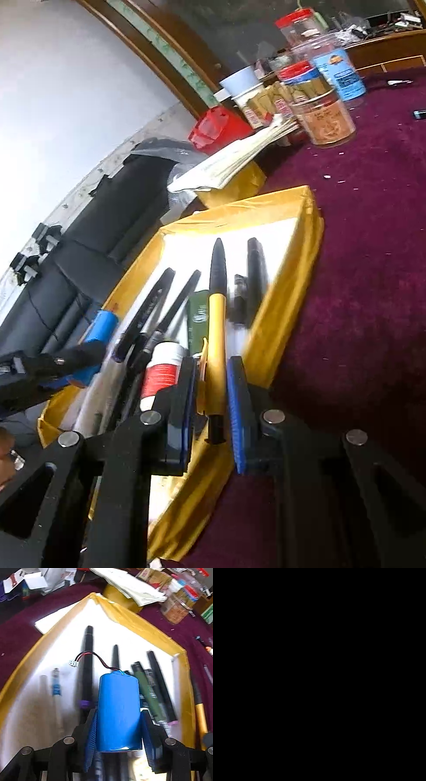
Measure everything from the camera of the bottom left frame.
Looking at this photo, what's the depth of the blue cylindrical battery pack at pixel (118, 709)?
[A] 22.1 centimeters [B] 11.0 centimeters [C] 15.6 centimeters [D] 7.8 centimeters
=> B
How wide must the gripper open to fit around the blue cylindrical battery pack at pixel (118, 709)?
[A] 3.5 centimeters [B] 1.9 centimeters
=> A
